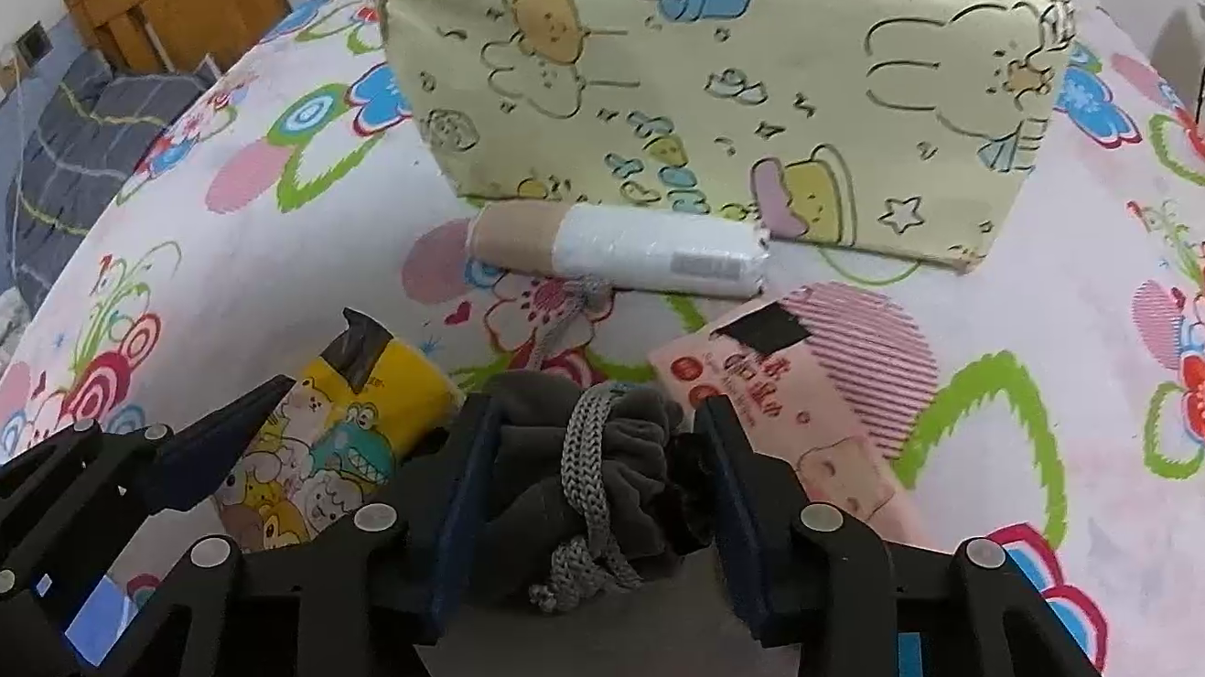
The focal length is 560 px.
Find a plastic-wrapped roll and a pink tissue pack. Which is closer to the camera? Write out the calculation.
Plastic-wrapped roll: at (621, 251), depth ~ 16.4 cm
Pink tissue pack: at (786, 411), depth ~ 13.2 cm
Depths: 13.2 < 16.4
Answer: pink tissue pack
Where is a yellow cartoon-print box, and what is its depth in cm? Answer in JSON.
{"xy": [694, 81], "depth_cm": 13.6}
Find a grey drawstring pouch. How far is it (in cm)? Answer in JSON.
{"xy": [603, 484], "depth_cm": 9.3}
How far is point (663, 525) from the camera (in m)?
0.095
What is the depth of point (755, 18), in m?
0.116
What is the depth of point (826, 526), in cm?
7.2
